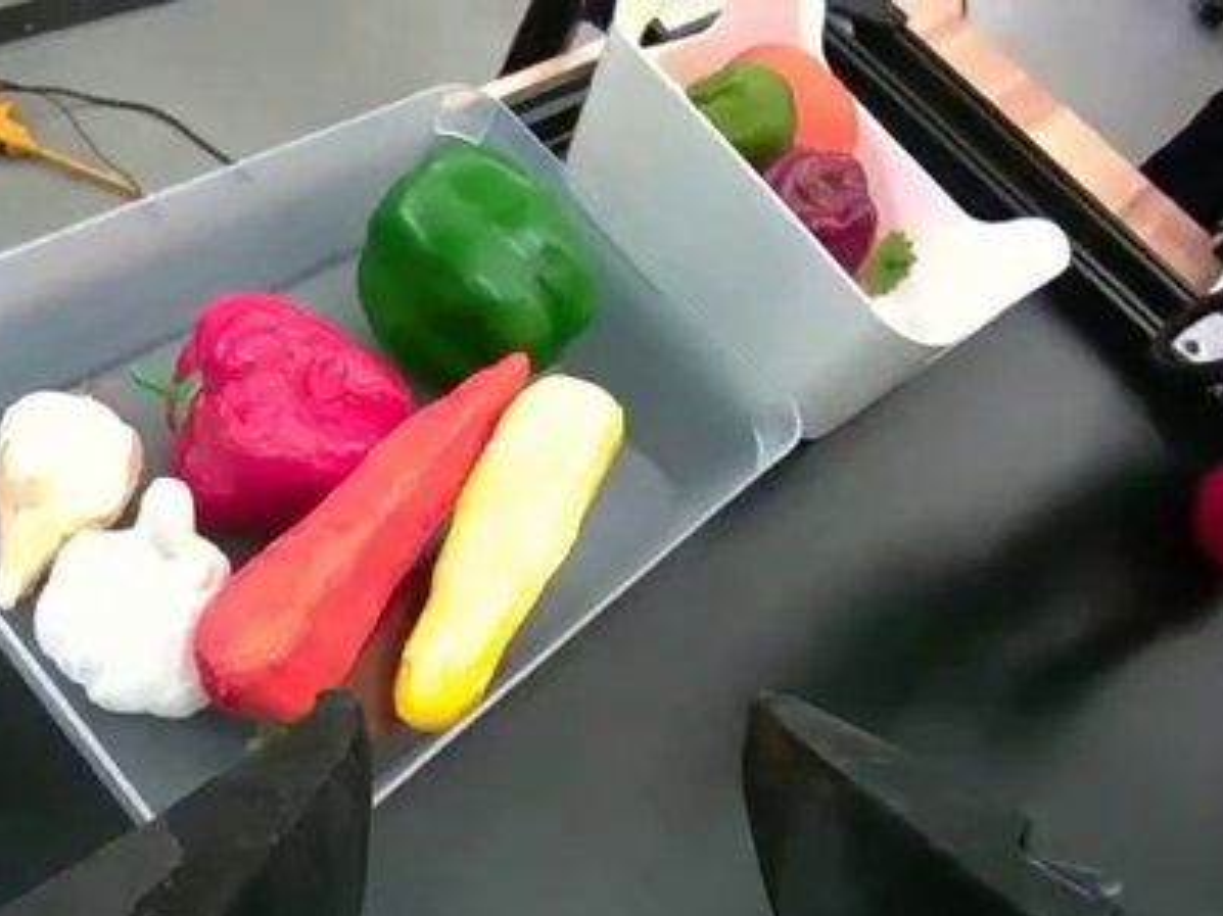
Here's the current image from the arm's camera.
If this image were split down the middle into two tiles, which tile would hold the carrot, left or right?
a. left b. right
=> a
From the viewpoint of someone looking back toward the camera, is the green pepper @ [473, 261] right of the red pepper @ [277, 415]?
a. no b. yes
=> a
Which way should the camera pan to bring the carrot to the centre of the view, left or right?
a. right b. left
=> b
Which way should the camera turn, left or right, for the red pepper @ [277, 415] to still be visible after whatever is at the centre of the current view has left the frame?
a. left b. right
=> a
